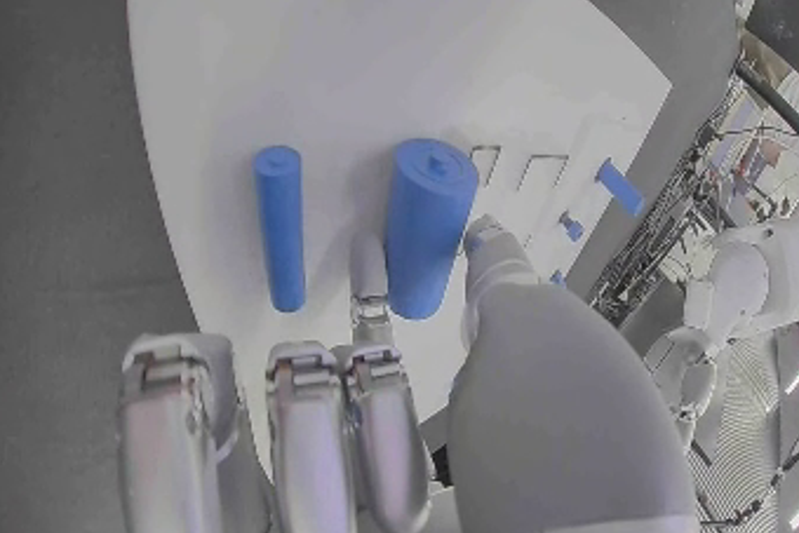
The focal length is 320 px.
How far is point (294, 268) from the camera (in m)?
0.10
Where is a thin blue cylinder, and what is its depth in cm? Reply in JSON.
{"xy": [280, 226], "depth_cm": 8.9}
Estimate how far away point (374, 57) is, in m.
0.09
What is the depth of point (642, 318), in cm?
86.5
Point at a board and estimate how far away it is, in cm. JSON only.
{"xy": [294, 5], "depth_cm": 6.5}
